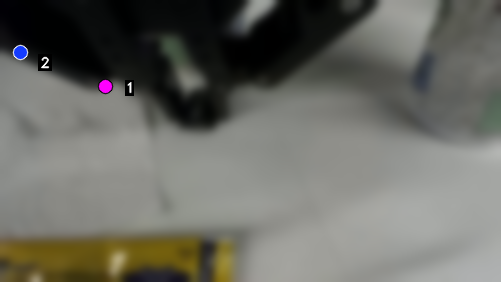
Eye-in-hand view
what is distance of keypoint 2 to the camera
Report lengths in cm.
10.0
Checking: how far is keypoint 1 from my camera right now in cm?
12.3
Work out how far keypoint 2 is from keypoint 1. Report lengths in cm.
3.0
